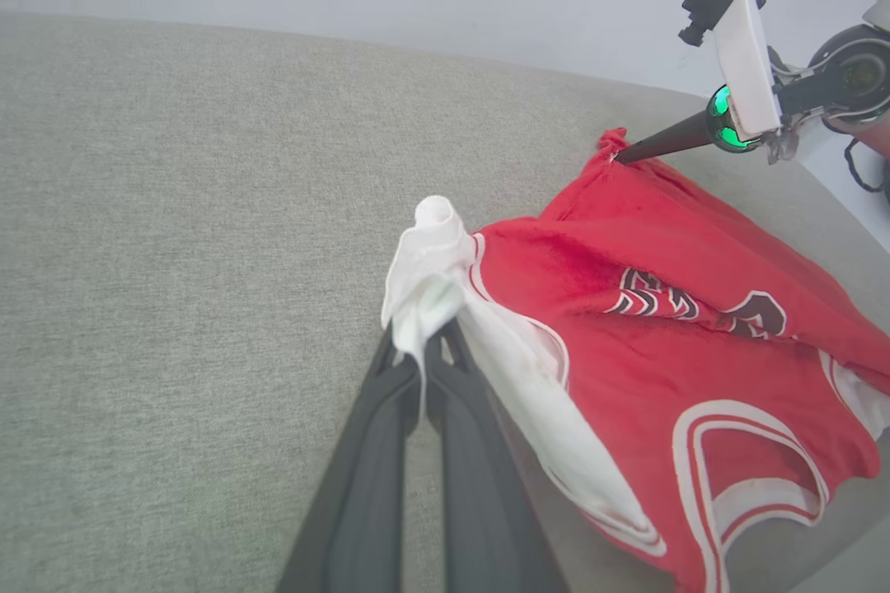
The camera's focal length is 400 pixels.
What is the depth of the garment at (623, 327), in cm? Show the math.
Real span ~ 25.7 cm
Endpoints: (497, 222), (829, 498)
Apparent span = sqrt((829 - 497)**2 + (498 - 222)**2) = 432 px
Distance from the camera = focal length * real span / apparent span = 400 * 25.7 / 432 = 23.8 cm
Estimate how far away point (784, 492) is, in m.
0.219
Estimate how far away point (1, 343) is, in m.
0.155
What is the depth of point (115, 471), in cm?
14.5
